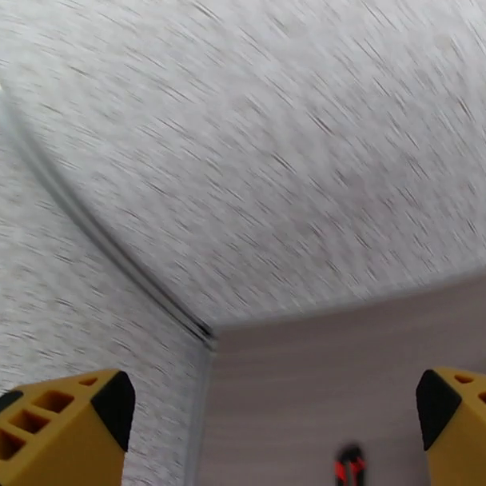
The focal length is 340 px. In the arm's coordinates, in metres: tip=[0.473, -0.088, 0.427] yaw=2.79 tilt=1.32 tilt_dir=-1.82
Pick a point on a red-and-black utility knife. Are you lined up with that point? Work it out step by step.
Red-and-black utility knife: at (350, 461)
Where the gripper would land if lowered vertically: (382, 470)
Offset right in the picture ≈ -0.045 m
Offset up in the picture ≈ 0.023 m
Picture right, in the arm's axes = (cos(yaw), sin(yaw)) = (cos(2.79), sin(2.79)) = (-0.939, 0.344)
Picture up, in the arm's axes = (-sin(yaw), cos(yaw)) = (-0.344, -0.939)
Move = offset right × picture right + offset up × picture up = -0.045 × (-0.939, 0.344) + 0.023 × (-0.344, -0.939) = (0.034, -0.037) m
New position = tip + move = (0.473, -0.088) + (0.034, -0.037) = (0.507, -0.125) m
Distance to move = √(0.034² + (-0.037)²) = 0.050 m
Lined up (within 0.02 m)? 0.050 ≥ 0.02, so no
